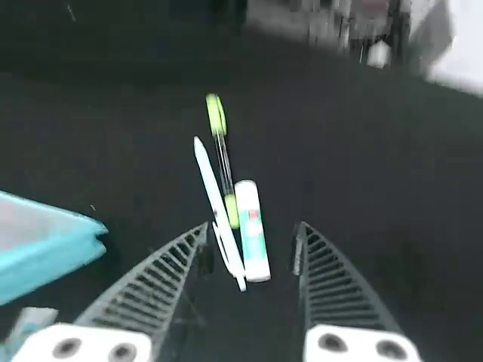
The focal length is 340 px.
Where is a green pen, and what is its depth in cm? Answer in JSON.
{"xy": [216, 124], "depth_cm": 31.9}
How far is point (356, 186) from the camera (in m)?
0.31
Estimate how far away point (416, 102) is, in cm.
34.9
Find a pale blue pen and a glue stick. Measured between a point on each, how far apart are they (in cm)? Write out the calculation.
Pale blue pen: pixel (210, 185), depth ≈ 30.2 cm
Glue stick: pixel (250, 234), depth ≈ 27.5 cm
Gap across the image ≈ 5.3 cm
Depth gap = 30.2 - 27.5 = 2.7 cm
Straight-line distance = √(gap across the image² + depth gap²) = √(5.3² + 2.7²) = 5.9 cm
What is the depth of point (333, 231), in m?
0.30
